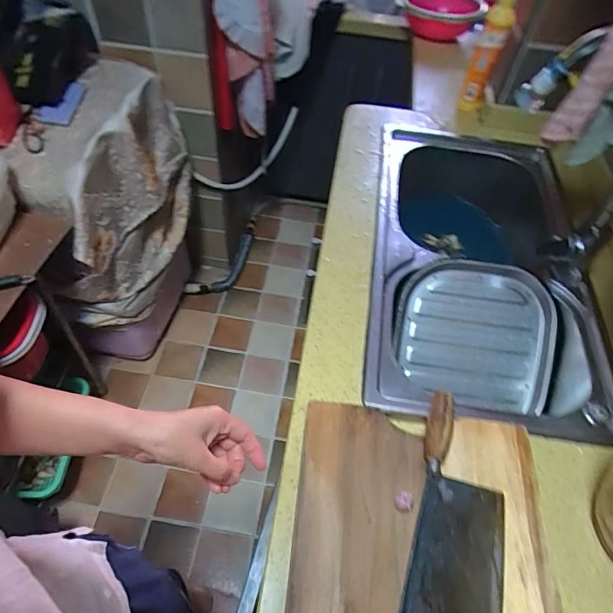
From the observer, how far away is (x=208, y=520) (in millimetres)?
1289

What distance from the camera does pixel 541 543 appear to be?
1.635ft

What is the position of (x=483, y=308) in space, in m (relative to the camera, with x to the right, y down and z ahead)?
(0.331, 0.006, 0.831)

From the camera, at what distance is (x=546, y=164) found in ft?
3.416

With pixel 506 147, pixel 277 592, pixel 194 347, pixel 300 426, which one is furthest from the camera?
pixel 194 347

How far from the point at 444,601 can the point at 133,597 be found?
323 mm

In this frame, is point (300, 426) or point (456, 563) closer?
point (456, 563)

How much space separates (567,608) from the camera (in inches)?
19.08

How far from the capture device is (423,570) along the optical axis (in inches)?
18.24

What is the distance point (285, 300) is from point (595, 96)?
1.336 metres

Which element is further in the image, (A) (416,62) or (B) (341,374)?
(A) (416,62)

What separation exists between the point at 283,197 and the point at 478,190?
119.6 cm

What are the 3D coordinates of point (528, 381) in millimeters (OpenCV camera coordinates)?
(417, 143, 824)

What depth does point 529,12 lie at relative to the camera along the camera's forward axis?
0.922 meters

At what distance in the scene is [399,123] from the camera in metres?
1.062

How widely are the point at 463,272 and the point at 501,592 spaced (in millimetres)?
522

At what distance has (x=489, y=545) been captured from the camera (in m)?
0.483

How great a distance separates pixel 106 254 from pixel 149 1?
69.7 centimetres

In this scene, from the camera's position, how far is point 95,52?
53.19 inches

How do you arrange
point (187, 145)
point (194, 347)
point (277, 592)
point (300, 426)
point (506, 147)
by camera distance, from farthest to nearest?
point (194, 347)
point (187, 145)
point (506, 147)
point (300, 426)
point (277, 592)

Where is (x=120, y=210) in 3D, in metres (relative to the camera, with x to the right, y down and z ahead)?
(-0.509, -0.259, 1.207)

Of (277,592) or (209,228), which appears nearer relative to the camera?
(277,592)

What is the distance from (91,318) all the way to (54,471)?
1.511ft
